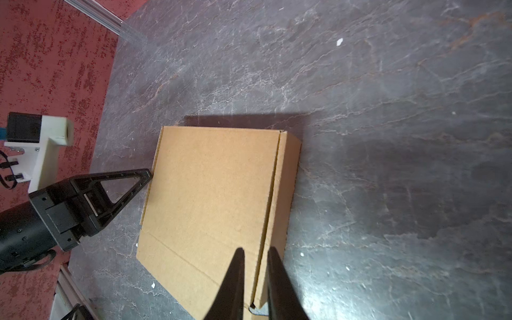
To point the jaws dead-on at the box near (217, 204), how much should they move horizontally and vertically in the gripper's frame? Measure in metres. 0.033 metres left, 0.036 metres down
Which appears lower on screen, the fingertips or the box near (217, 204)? the fingertips
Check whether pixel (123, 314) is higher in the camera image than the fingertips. no
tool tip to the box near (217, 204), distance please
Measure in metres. ~0.094 metres
